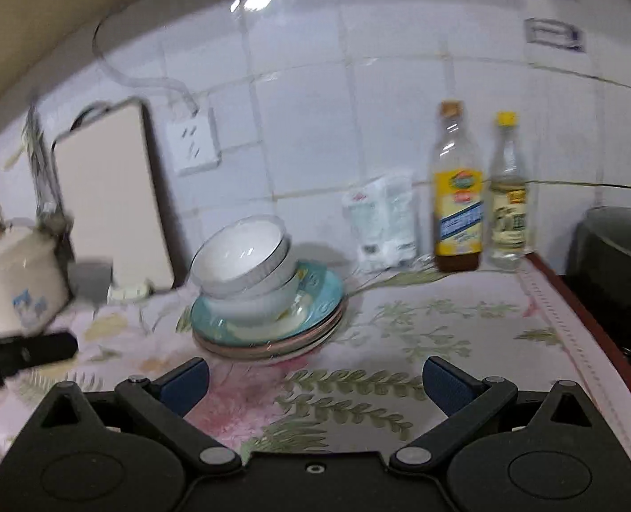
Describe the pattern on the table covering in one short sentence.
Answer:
It has green fern-like leaves and pink flowers on a pale background.
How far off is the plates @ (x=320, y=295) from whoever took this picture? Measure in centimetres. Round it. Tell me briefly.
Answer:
Roughly 40cm from the viewpoint.
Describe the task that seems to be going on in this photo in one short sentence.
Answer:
A gripper is being held open in front of a table with dishes and bottles, perhaps to pick up or tidy the dishes.
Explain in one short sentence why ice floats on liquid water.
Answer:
Ice floats because it is less dense than liquid water.
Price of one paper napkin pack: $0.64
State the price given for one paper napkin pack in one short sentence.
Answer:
One paper napkin pack costs $0.64.
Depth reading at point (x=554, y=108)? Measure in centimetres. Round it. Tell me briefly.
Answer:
The camera is 39cm from point (x=554, y=108).
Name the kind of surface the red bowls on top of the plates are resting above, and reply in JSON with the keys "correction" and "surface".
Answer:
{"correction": "The bowls are white, not red.", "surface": "a table with a floral cover"}
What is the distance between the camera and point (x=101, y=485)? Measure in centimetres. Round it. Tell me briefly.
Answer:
It's about 4cm away.
